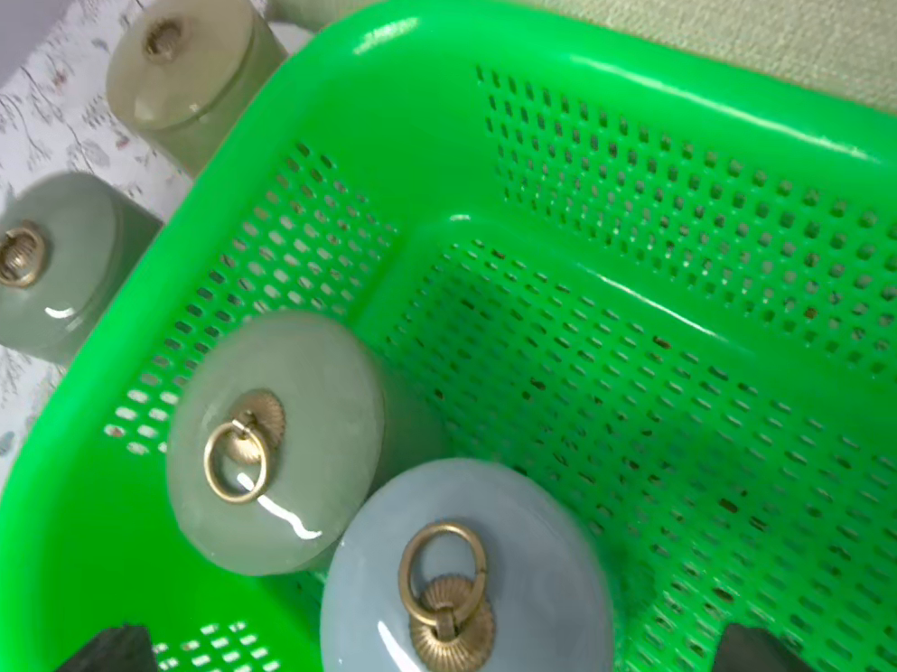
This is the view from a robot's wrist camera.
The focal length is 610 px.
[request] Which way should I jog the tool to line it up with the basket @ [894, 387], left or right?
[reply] From what I can see, right.
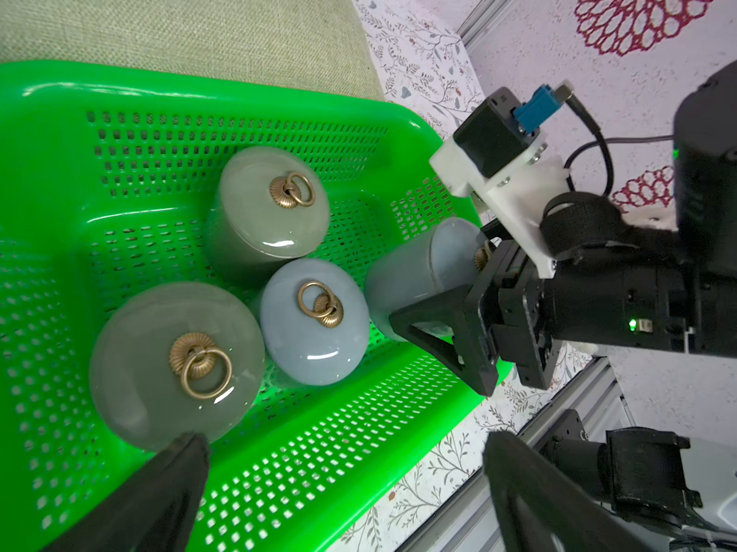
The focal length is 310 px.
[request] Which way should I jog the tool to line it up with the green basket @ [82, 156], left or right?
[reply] From what I can see, left.
